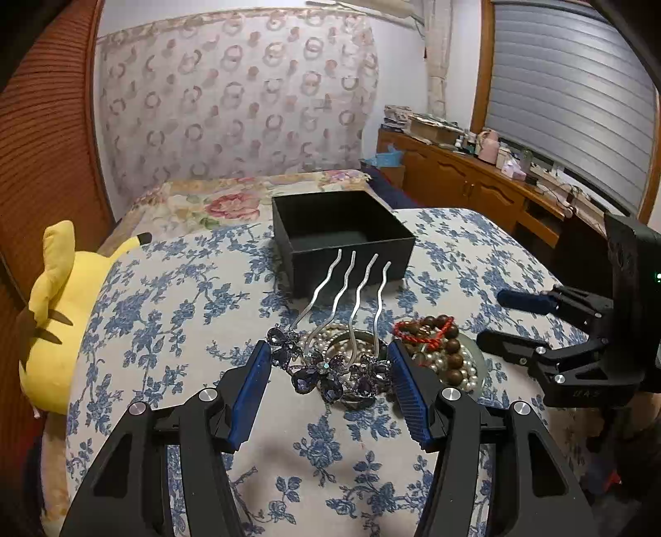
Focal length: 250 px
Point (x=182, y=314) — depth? 0.220 m
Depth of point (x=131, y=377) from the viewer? 0.160 m
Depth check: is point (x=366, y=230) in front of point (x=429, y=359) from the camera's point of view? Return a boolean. false
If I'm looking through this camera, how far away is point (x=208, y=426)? 0.061 m
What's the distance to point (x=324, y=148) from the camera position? 1.981 m
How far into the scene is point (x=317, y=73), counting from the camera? 1.524 m
